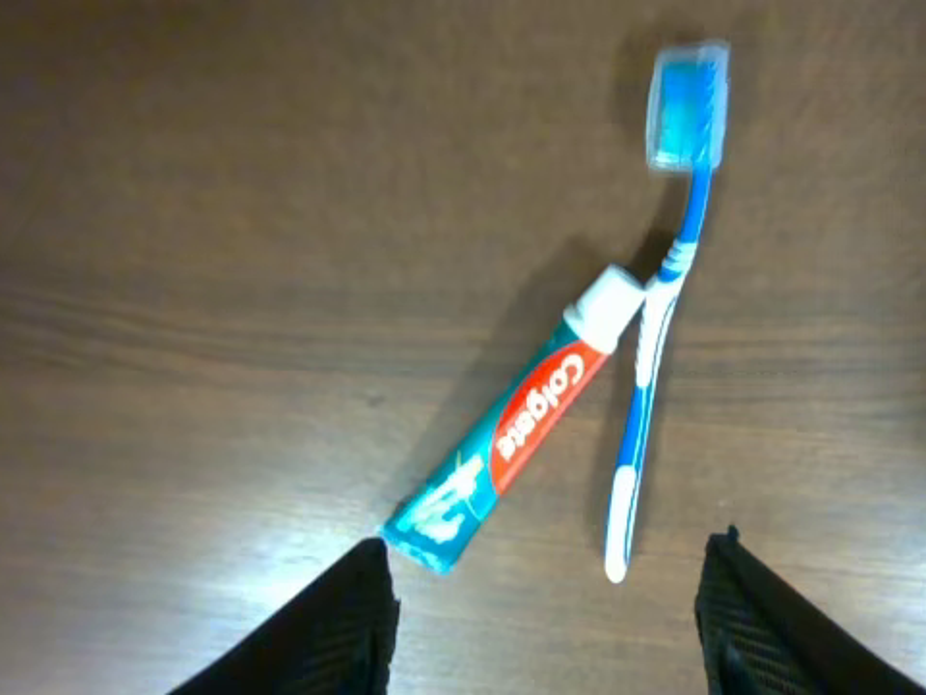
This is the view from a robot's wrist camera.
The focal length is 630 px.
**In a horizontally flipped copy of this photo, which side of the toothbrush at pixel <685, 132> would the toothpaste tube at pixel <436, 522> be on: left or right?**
right

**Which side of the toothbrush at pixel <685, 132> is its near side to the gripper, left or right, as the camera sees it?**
left

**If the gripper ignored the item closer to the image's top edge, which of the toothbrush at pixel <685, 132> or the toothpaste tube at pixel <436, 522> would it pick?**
the toothpaste tube

